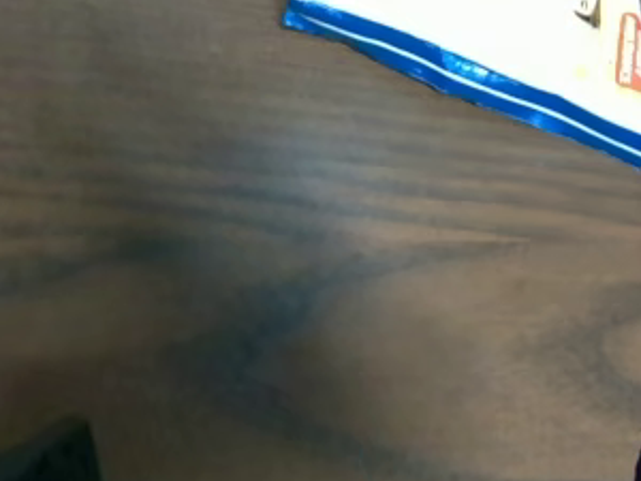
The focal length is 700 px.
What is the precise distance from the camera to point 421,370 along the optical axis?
20.1 centimetres

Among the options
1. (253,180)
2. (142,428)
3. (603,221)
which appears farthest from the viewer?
(603,221)

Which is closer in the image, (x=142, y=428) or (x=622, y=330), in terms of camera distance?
(x=142, y=428)

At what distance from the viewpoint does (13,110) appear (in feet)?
0.66

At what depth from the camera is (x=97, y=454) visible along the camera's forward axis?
0.573ft

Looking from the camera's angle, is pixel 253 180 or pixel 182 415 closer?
pixel 182 415

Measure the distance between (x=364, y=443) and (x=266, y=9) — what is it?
14.3cm

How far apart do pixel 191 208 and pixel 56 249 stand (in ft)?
0.12

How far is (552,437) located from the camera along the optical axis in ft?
0.67

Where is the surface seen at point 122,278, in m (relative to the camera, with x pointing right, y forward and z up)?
(-0.053, 0.191, -0.010)

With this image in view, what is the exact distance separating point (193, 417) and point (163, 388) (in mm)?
11

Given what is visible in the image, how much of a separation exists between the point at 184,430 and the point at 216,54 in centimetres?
11.5

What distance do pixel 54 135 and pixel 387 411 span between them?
0.401 ft

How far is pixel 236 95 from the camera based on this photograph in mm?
219

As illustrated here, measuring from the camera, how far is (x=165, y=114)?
0.21m

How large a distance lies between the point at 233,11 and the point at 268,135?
4.7cm

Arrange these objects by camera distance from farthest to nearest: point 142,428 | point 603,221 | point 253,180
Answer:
1. point 603,221
2. point 253,180
3. point 142,428

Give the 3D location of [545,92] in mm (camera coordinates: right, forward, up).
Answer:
(76, 228, 50)

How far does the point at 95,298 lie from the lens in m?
0.19

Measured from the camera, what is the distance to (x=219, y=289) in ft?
0.64

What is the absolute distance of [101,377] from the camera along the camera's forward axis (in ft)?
0.60

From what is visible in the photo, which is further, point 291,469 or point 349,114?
point 349,114

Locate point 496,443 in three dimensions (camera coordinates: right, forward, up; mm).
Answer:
(51, 198, -58)
